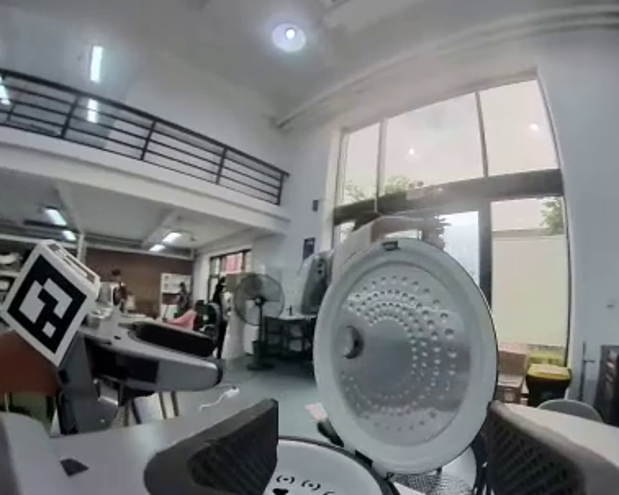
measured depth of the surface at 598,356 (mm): 1156
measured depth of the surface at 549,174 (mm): 2238
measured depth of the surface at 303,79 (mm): 4974
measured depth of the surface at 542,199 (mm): 2311
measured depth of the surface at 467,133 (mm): 3273
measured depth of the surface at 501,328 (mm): 2414
